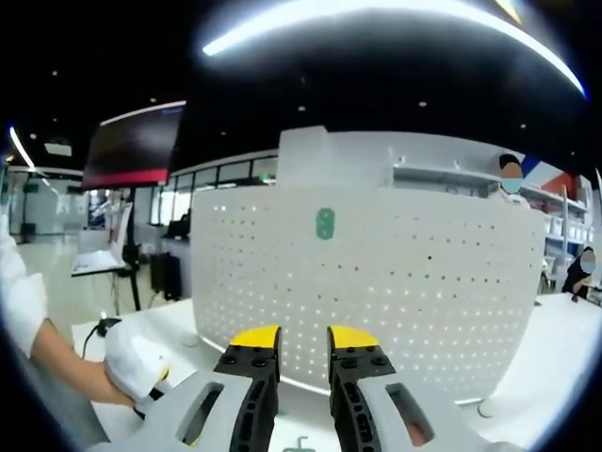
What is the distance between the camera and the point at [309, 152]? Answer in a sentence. From the viewpoint of this photo, the point at [309, 152] is 2.94m away.
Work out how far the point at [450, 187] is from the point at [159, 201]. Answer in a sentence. The distance from the point at [450, 187] to the point at [159, 201] is 6.36m.
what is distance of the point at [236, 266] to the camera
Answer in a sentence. From the viewpoint of this photo, the point at [236, 266] is 0.36m away.
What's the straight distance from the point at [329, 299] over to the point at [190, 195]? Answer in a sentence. The distance from the point at [329, 299] to the point at [190, 195] is 5.40m.
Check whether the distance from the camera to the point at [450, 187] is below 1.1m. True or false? False
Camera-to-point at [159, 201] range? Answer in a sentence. In this image, the depth of the point at [159, 201] is roughly 4.46m.
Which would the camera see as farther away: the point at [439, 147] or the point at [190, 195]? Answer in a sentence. Of the point at [439, 147] and the point at [190, 195], the camera is farther from the point at [190, 195].
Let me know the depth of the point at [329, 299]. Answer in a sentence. The range from the camera to the point at [329, 299] is 0.28m.
